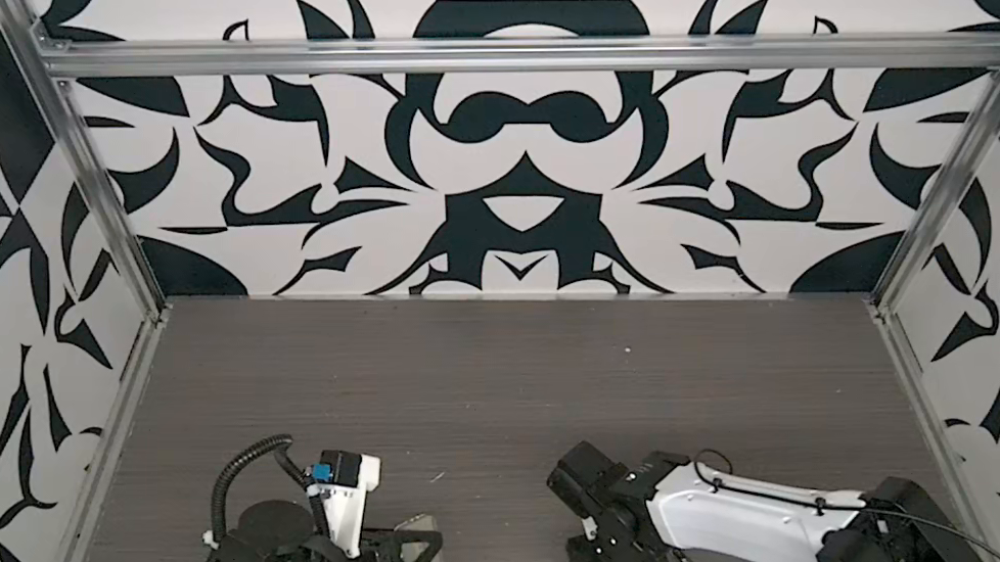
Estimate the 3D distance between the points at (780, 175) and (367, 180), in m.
0.594
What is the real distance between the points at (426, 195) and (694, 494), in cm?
65.9
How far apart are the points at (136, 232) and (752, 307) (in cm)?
96.2
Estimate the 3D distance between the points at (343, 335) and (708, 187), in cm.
59.6
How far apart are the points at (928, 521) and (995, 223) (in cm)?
71.7
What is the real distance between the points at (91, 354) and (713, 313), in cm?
93.5
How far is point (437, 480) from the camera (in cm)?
102.4
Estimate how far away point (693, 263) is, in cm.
123.0
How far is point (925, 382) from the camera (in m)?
1.198
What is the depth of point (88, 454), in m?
1.104
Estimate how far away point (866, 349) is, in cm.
120.4
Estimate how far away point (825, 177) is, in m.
1.113
